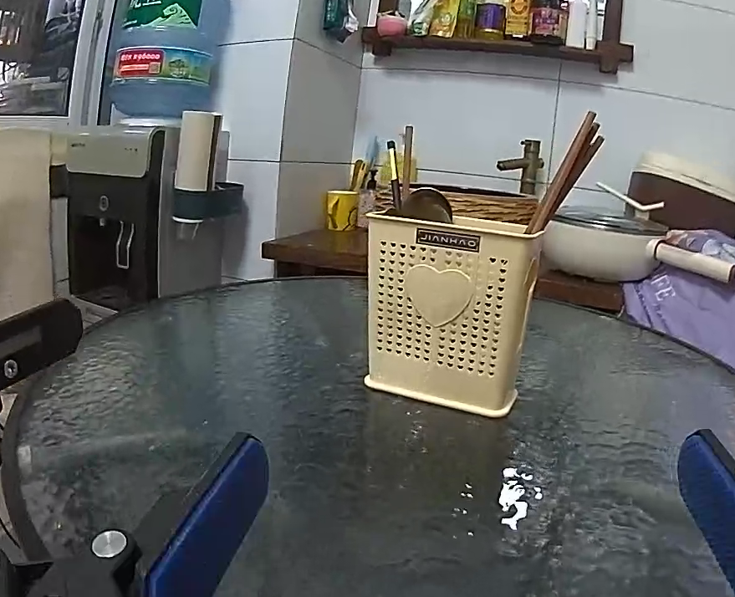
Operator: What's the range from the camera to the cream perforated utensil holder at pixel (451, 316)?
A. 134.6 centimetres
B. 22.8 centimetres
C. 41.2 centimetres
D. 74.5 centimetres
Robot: C
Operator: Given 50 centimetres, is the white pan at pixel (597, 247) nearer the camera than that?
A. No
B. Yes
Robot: A
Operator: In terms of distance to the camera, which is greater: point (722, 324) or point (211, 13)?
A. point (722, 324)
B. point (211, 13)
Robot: B
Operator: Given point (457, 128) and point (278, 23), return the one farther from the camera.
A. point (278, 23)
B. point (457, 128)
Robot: B
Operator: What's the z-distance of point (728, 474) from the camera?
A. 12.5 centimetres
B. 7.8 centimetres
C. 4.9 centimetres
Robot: B
